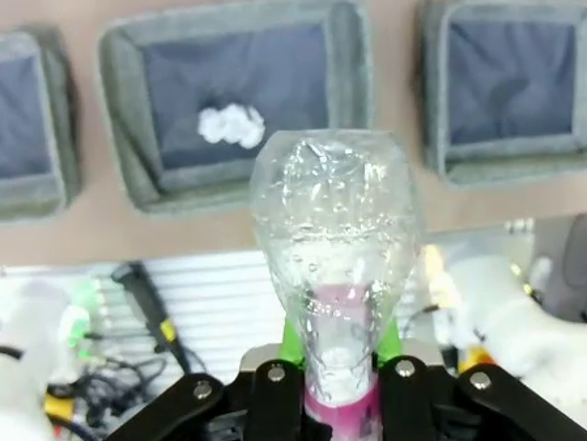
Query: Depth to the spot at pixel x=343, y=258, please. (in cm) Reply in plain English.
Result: Estimated at 10.2 centimetres.
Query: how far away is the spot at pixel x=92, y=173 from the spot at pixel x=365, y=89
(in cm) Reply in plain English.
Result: That's roughly 35.7 centimetres.
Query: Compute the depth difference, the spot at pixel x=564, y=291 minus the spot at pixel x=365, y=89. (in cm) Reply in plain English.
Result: The spot at pixel x=564, y=291 is farther by 137.1 centimetres.
